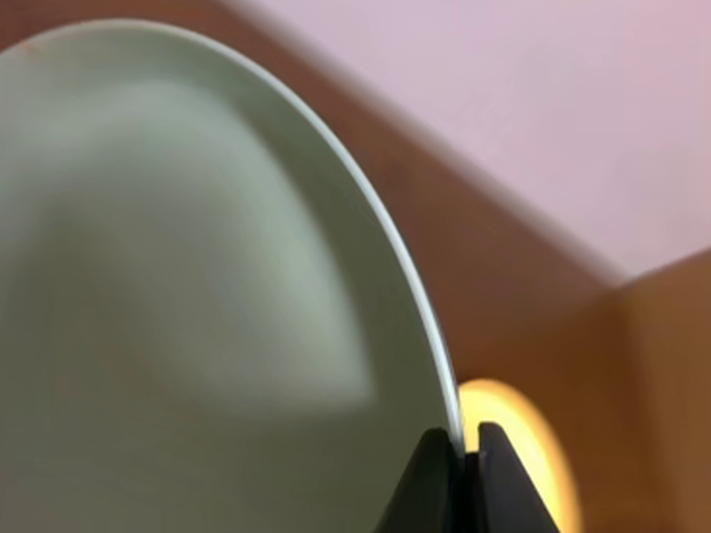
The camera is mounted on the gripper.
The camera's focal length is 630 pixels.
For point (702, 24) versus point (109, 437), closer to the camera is point (109, 437).
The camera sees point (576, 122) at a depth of 598 mm.
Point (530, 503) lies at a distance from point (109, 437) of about 106 mm.
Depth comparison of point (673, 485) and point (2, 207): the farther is point (673, 485).
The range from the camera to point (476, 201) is 695 mm.
